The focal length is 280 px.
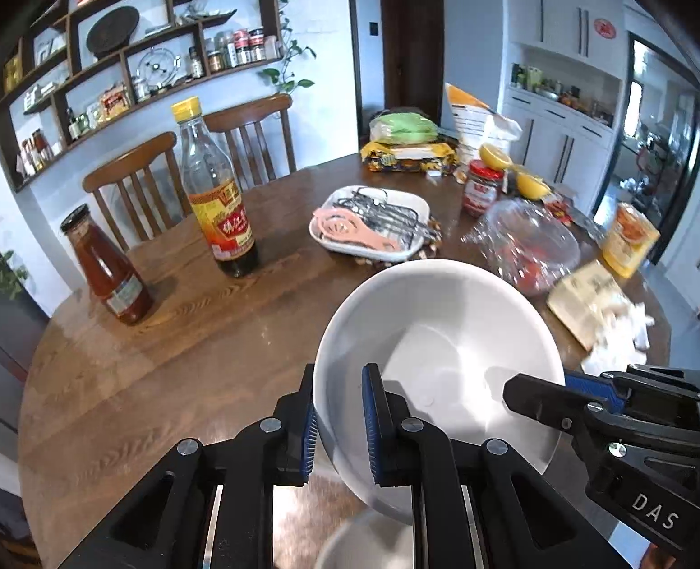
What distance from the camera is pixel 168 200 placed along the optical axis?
0.98 meters

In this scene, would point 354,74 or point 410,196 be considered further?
point 354,74

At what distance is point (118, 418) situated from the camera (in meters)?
0.22

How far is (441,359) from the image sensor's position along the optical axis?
5.65 inches

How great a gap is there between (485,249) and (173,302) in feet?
1.42

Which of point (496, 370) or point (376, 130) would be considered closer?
point (496, 370)

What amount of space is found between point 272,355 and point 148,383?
0.17 metres

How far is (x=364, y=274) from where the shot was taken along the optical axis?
35.9cm

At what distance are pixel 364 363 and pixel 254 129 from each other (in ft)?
3.91

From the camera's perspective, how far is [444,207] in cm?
46.9

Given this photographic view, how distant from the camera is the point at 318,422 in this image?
87 mm

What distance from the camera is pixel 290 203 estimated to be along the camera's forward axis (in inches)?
19.64

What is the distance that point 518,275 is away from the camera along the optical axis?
0.932 ft

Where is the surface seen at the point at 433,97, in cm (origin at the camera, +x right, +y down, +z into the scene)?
(92.9, -208.5, 248.8)

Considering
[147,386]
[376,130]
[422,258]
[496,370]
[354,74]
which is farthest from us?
[354,74]

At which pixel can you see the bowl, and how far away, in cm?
(438, 353), 14.5 cm

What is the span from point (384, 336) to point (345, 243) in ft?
0.70

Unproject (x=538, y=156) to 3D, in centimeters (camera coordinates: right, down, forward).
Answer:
(164.2, -114.1, 184.0)
